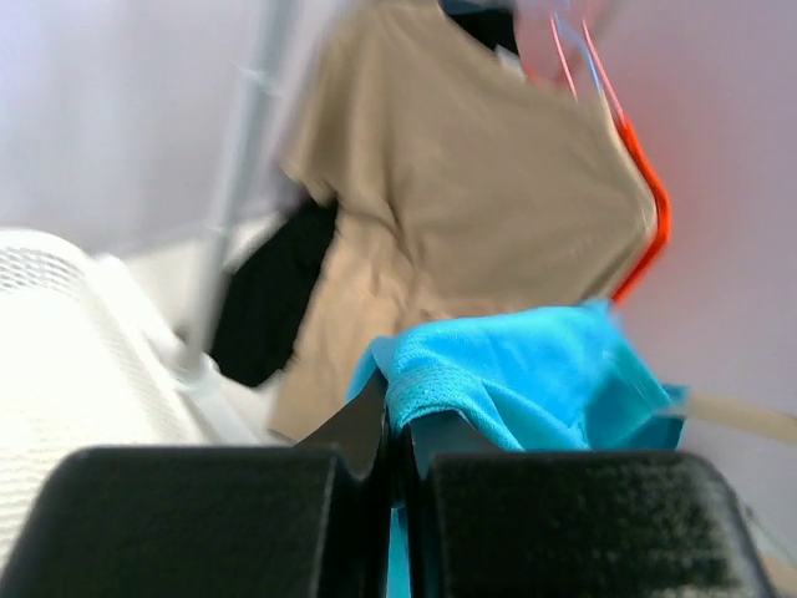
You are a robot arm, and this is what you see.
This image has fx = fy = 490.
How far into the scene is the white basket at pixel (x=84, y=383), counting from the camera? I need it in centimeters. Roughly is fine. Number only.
50

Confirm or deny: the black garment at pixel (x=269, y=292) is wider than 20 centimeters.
no

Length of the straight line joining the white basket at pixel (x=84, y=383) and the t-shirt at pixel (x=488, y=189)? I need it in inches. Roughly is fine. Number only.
19

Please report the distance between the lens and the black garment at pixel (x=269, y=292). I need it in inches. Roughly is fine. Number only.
25

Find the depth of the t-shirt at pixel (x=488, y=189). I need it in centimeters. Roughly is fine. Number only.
57

